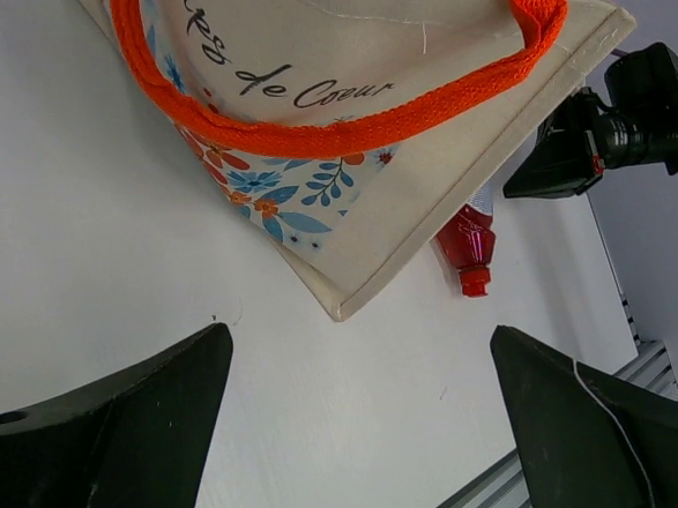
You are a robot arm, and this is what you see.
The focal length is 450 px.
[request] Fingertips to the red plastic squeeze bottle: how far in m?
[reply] 0.315 m.
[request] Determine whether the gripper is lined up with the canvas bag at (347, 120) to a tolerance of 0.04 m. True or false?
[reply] True.
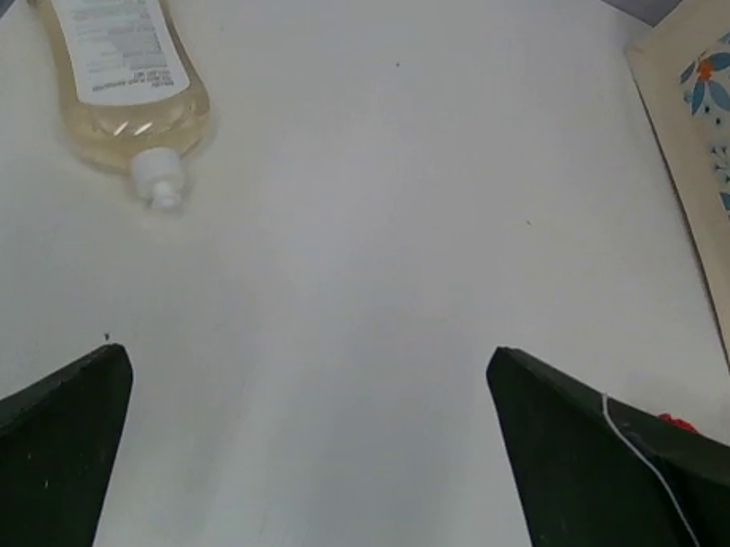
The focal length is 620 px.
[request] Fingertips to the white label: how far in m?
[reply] 0.311 m.
